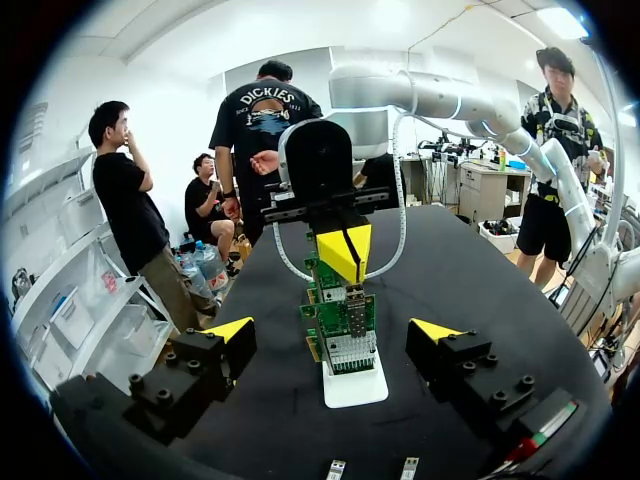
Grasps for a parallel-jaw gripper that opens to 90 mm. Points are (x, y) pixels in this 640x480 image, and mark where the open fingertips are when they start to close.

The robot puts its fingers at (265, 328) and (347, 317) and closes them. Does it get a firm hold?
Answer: No

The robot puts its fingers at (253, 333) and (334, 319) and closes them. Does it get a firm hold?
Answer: No

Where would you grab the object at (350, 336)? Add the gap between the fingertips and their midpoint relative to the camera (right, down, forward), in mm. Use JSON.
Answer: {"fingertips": [[293, 320], [384, 306]], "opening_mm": 82, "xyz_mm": [8, 61, 177]}

